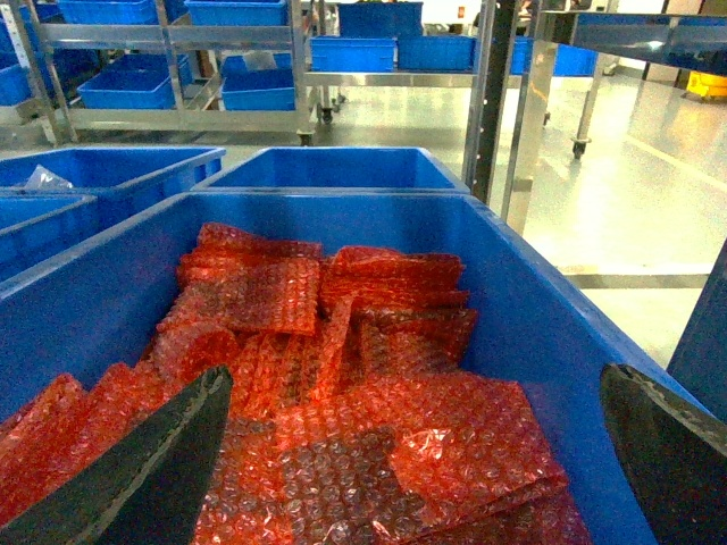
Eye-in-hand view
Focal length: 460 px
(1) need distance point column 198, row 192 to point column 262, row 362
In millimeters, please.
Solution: 278
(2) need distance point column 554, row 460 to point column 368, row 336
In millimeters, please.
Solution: 187
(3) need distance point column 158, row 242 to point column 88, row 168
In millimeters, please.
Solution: 701
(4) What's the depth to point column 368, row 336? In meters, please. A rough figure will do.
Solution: 0.40
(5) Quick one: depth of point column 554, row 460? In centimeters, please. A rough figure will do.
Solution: 26
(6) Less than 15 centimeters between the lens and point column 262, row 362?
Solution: no
